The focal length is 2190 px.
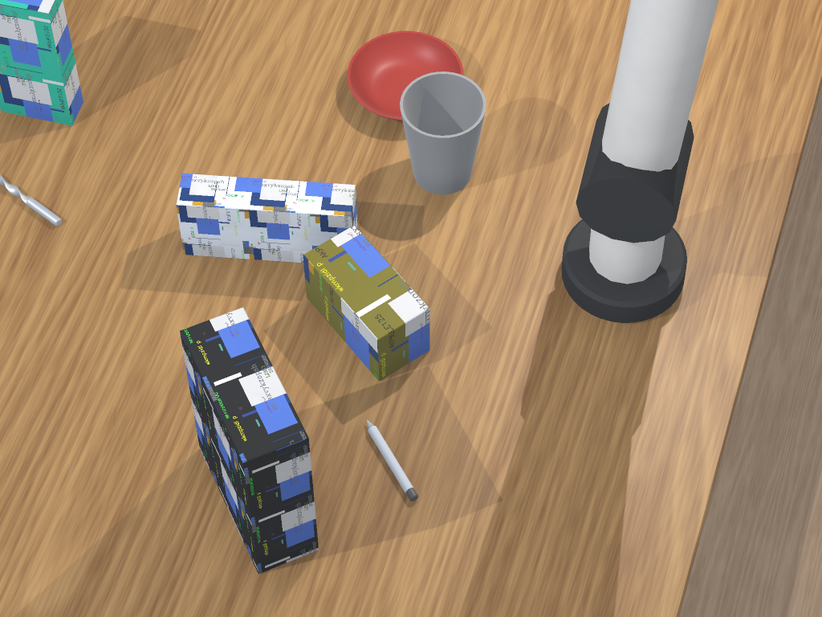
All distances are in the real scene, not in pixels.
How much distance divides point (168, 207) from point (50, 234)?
125mm

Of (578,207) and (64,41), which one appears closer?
(578,207)

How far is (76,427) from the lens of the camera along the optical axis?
212.7 centimetres

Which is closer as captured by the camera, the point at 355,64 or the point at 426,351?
the point at 426,351

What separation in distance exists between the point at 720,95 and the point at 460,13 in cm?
30.4

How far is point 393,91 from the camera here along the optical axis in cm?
236.2

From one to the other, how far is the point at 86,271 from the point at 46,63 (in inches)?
8.76

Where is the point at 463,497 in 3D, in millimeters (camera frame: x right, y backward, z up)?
(50, -2079, -180)

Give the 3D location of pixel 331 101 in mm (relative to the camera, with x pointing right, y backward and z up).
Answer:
(-86, -2360, 223)

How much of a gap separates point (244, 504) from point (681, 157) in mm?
525

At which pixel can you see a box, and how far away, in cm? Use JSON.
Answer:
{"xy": [261, 216], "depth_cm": 217.8}

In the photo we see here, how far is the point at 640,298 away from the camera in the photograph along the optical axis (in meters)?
2.17

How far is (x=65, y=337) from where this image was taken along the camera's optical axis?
2188 mm

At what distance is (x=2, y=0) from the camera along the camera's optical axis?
2.21 metres

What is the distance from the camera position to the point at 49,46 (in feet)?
7.35

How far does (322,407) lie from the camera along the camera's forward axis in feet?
7.01

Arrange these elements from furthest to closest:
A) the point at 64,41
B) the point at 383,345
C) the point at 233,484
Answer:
the point at 64,41, the point at 383,345, the point at 233,484

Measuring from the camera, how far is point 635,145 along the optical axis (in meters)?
2.00
